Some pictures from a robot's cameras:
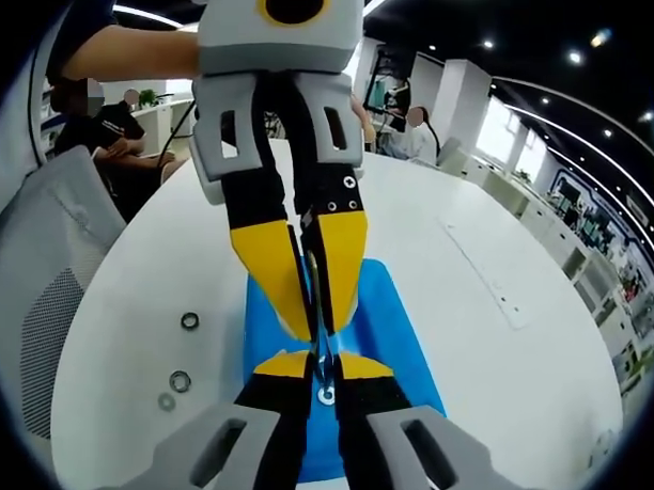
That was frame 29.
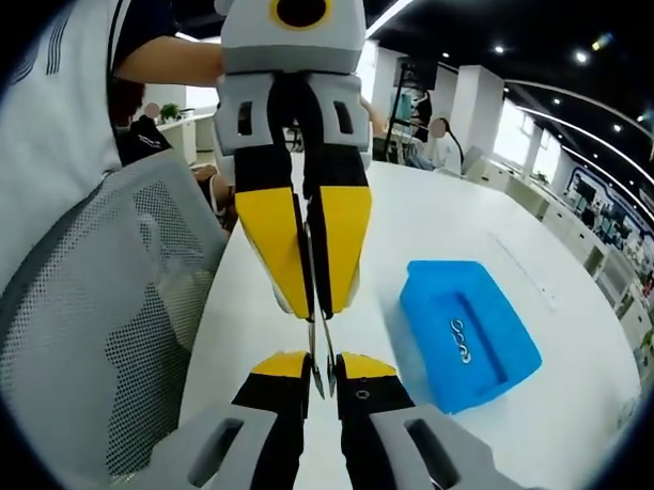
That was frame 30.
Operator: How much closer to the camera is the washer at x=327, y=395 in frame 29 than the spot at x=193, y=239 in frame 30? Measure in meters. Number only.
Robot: 0.121
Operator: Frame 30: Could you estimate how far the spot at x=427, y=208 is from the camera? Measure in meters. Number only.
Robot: 0.512
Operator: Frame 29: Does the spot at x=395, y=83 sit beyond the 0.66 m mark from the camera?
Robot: yes
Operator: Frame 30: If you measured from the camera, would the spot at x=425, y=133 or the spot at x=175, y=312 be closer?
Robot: spot at x=175, y=312
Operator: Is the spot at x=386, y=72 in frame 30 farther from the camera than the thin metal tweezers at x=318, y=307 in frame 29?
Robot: yes
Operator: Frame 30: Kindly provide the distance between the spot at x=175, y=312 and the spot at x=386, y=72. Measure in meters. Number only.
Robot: 4.676
